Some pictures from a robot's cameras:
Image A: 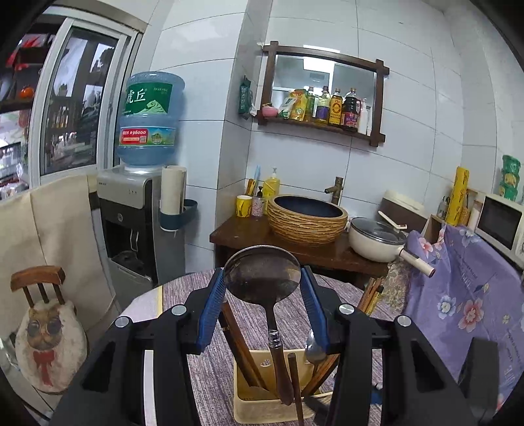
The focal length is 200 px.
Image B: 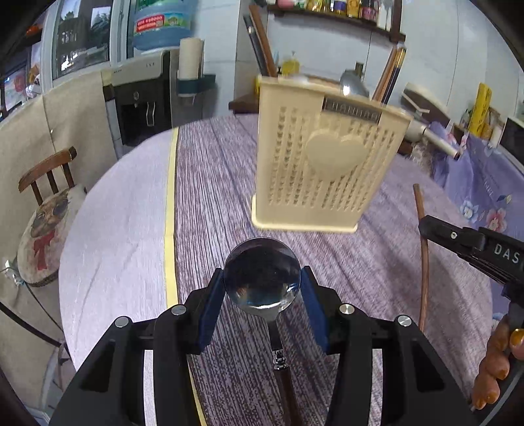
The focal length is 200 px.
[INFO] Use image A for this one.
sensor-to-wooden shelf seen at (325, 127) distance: 94.3 cm
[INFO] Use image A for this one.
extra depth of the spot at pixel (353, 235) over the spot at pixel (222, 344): 44.8 cm
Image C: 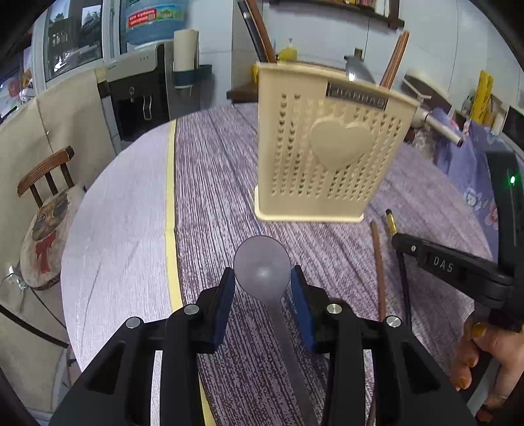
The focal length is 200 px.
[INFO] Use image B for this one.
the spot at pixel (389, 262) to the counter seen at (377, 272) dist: 2.7 cm
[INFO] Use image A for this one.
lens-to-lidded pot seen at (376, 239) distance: 70.2 cm
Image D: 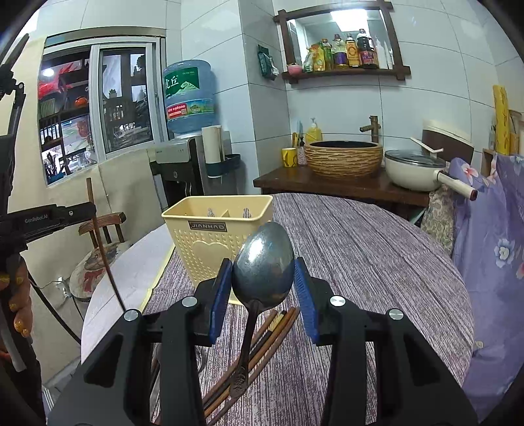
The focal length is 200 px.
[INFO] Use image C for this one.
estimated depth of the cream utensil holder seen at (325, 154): 15.5 cm
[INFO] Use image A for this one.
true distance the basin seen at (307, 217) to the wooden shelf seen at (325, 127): 53.5 cm
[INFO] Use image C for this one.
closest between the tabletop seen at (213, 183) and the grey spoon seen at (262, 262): The grey spoon
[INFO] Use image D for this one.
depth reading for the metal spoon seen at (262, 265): 11.0 cm
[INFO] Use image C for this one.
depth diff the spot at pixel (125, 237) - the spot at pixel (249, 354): 6.2 cm
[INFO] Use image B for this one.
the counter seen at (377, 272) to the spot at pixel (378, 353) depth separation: 6.4 cm
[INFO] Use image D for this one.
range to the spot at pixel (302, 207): 59.8 cm
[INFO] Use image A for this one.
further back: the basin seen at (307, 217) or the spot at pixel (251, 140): The spot at pixel (251, 140)
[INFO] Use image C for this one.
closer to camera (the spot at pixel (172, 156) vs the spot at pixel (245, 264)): The spot at pixel (245, 264)
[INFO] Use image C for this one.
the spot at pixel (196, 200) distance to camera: 23.3 cm
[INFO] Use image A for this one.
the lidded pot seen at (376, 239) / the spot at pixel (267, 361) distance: 67.1 cm
